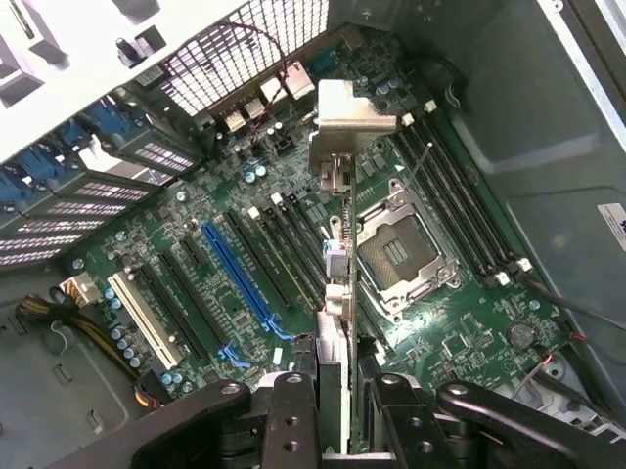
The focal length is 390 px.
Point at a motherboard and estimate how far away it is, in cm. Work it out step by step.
Location: (209, 276)
Edge pixels: (162, 381), (478, 173)
Span in pixels = sqrt((478 - 162)**2 + (381 - 173)**2) = 378 px
Physical span ~ 30.6 cm
Depth = focal length * physical span / span in pixels = 390 * 30.6 / 378 = 31.6 cm
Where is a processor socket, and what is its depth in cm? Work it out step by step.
Location: (407, 259)
Edge pixels: (370, 207), (423, 296)
Span in pixels = sqrt((423 - 370)**2 + (296 - 207)**2) = 104 px
Physical span ~ 8.4 cm
Depth = focal length * physical span / span in pixels = 390 * 8.4 / 104 = 31.5 cm
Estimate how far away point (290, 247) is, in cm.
30.6
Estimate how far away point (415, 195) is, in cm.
30.8
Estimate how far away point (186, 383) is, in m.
0.31
